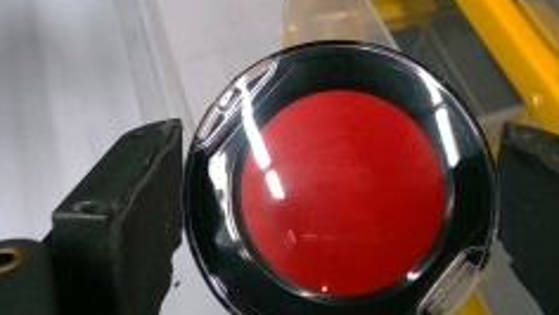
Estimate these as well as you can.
How much jaw opening does the round red-centred disc require? Tell me briefly. Maybe 34 mm.
Estimate the camera's range to the round red-centred disc. Tell me briefly. Somewhere near 86 mm.
